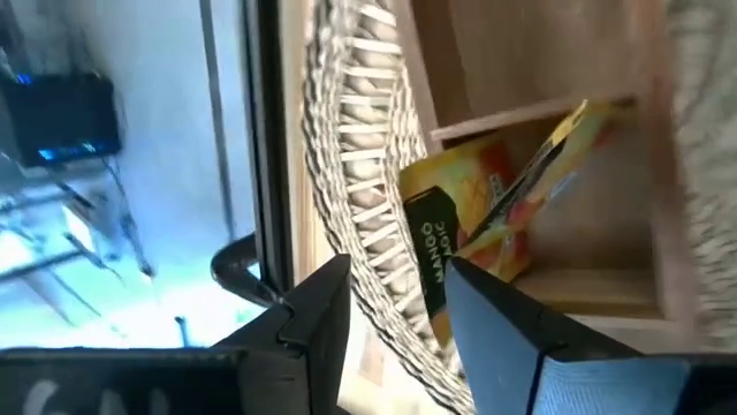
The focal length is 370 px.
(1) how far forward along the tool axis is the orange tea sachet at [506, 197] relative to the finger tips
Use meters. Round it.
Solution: About 0.02 meters.
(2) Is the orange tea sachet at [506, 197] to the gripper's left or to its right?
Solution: I'm going with right.
